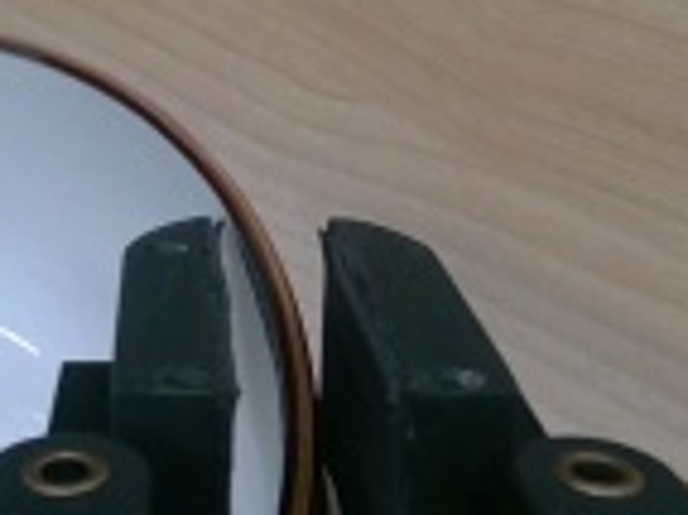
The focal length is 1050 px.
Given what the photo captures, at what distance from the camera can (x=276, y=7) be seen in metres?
0.264

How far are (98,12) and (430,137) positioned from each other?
9.4 cm

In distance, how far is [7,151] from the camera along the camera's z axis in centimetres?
15.3

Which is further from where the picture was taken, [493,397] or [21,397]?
[21,397]

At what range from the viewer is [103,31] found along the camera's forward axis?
264mm

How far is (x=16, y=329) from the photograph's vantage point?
167 millimetres

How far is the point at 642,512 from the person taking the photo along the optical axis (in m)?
0.069

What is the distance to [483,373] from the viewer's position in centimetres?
8.0

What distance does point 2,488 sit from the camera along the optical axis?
0.067m

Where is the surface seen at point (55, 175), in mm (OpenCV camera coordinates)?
(-43, -12, 151)

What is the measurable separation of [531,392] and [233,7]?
12.3 cm

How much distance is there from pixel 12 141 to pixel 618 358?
0.412 feet

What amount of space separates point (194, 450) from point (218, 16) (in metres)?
0.204

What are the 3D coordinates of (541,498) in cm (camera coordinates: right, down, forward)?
(1.2, 1.5, 7.0)

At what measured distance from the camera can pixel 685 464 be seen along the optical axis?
204 mm

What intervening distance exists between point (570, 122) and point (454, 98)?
0.085 ft

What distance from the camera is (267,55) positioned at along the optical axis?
257 mm

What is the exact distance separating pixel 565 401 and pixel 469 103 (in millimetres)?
74

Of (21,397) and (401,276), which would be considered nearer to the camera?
(401,276)

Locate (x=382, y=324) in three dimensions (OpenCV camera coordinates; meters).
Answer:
(0.003, 0.006, 0.087)
